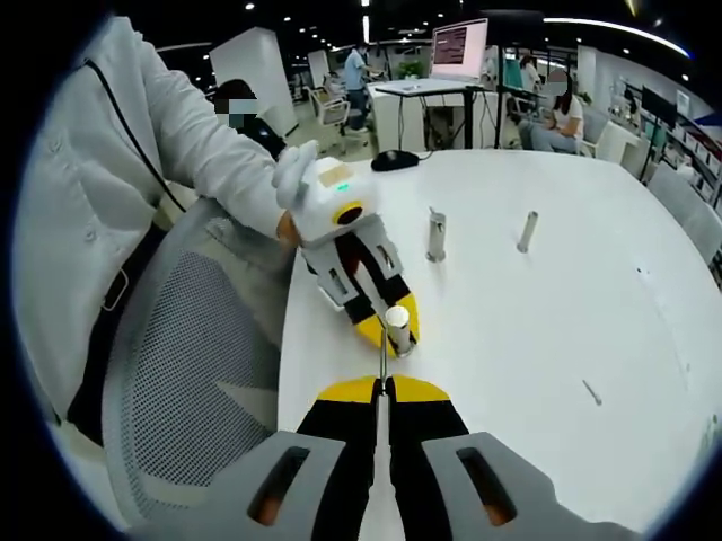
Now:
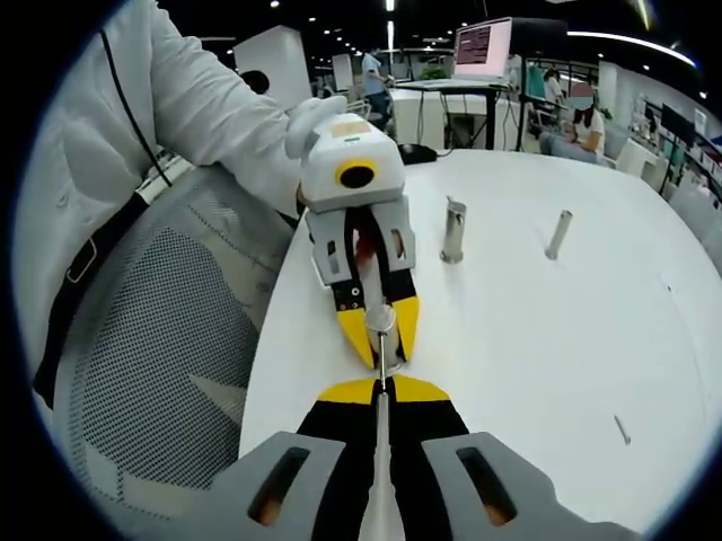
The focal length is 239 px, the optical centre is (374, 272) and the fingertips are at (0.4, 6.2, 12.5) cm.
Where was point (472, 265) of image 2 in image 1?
[453, 263]
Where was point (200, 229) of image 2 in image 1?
[215, 249]
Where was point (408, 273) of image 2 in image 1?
[400, 277]
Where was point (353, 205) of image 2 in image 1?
[341, 234]
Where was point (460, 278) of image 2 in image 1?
[445, 275]
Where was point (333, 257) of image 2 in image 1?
[337, 281]
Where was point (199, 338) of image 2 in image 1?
[226, 349]
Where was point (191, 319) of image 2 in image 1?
[216, 332]
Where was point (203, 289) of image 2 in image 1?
[223, 303]
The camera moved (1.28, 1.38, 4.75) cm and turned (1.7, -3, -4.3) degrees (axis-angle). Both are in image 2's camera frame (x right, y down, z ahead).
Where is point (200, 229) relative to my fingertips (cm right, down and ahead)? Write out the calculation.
Match in image 1: (215, 249)
Lens distortion: too large to triangulate
Depth: about 22.0 cm
Right of the camera: about -20.2 cm
Down from the camera: about -5.0 cm
Offset = (right, down, depth) - fingertips = (-20.2, -5.0, 22.0) - (0.4, 6.2, 12.5) = (-20.6, -11.2, 9.5) cm
Between the fingers? no
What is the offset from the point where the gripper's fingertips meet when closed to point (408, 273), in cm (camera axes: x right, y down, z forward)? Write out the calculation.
Match in image 1: (400, 277)
Lens distortion: small
With the camera's turn undone = (400, 277) rotated by (-1.7, 3, 4.3) degrees = (412, 287)
Disparity in y = 287 - 273 = 14 px
Pixels from centre = 287 - 272 = 15 px
Depth = (focal length * move down - pixels from centre * move ahead) / disparity = (239 * 1.38 - 15 * 4.75) / 14 = (329.82 - 71.25) / 14 = 258.57 / 14 = 18.5 cm
Right of the camera = (x - centre x) * depth / focal length = (408 - 374) * 18.5 / 239 = 2.6 cm
Down from the camera = (y - centre y) * depth / focal length = (273 - 272) * 18.5 / 239 = 0.1 cm
Offset = (right, down, depth) - fingertips = (2.6, 0.1, 18.5) - (0.4, 6.2, 12.5) = (2.2, -6.1, 6.0) cm
Between the fingers? no
